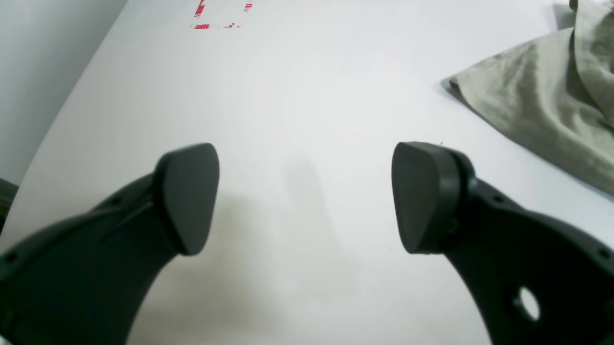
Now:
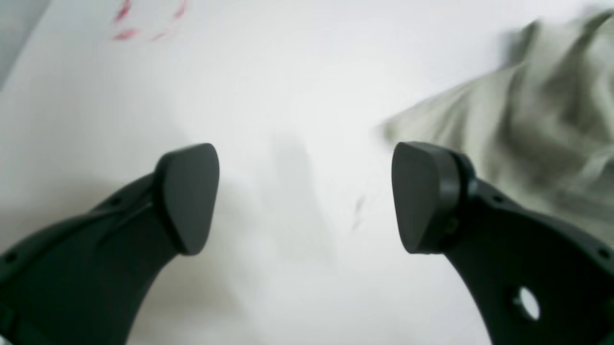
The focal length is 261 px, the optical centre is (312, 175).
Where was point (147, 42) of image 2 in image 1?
[211, 26]
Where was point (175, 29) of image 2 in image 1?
[235, 14]
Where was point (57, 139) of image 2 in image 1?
[137, 108]
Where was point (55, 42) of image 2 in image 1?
[132, 33]
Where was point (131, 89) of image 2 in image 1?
[199, 64]
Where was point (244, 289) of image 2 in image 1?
[310, 218]
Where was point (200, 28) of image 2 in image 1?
[257, 12]
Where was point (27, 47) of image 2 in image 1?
[108, 39]
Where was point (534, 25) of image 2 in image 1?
out of view
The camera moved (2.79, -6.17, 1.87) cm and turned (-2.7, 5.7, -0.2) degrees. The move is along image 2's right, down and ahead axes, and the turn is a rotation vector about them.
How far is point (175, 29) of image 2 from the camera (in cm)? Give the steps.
Same point in image 1: (235, 14)
Lens distortion: small
With the camera's turn undone = (235, 14) rotated by (2.7, -5.7, 0.2) degrees = (203, -10)
Disparity in y = -10 - 29 = -39 px
Pixels from centre = -10 - 175 = -185 px
Depth = (focal length * move down - pixels from centre * move ahead) / disparity = (261 * (-6.17) - (-185) * 1.87) / (-39) = (-1610.37 - (-345.95)) / (-39) = -1264.42 / (-39) = 32.4 cm
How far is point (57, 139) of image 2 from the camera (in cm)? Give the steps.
Same point in image 1: (137, 108)
Lens distortion: small
With the camera's turn undone = (137, 108) rotated by (2.7, -5.7, 0.2) degrees = (94, 88)
Disparity in y = 88 - 139 = -51 px
Pixels from centre = 88 - 175 = -87 px
Depth = (focal length * move down - pixels from centre * move ahead) / disparity = (261 * (-6.17) - (-87) * 1.87) / (-51) = (-1610.37 - (-162.69)) / (-51) = -1447.68 / (-51) = 28.4 cm
